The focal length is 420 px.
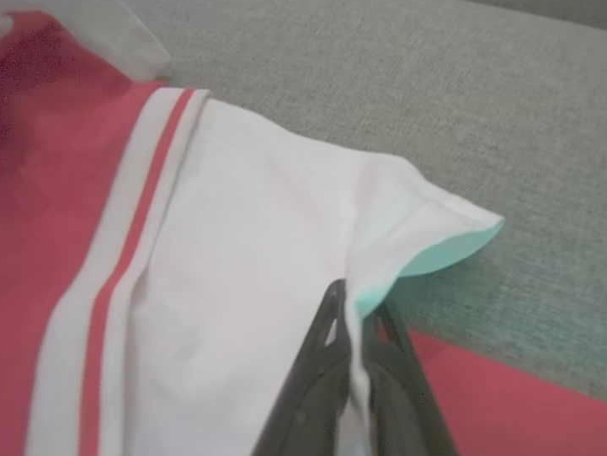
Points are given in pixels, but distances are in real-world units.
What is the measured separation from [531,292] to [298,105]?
104mm

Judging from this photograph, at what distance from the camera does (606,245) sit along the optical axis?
0.347 ft

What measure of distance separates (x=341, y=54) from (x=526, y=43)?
0.07 m

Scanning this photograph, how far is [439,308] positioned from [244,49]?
13.9cm

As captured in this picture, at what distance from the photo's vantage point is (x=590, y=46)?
15.3 cm

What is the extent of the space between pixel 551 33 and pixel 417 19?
5.5 centimetres

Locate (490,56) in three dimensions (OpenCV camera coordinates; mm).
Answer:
(73, -67, 158)

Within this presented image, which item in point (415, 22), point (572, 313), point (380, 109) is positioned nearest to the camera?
point (572, 313)

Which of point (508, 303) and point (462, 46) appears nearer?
point (508, 303)

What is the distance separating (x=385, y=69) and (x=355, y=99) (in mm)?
20

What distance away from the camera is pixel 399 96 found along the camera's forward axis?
0.15 m

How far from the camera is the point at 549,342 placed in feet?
0.31

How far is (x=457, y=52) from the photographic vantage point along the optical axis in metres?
0.16

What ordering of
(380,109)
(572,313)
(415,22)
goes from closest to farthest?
1. (572,313)
2. (380,109)
3. (415,22)

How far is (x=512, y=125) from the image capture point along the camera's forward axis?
0.14 meters

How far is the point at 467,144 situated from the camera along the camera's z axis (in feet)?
0.44

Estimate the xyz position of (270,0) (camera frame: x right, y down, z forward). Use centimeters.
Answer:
(-1.5, -10.7, 20.6)

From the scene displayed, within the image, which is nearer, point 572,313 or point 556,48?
point 572,313

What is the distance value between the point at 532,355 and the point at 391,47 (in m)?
0.13

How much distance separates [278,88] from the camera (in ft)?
0.54

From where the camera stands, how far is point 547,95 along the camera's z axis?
14.1cm

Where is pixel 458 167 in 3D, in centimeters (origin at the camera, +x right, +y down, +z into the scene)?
(5.0, -2.0, 13.0)
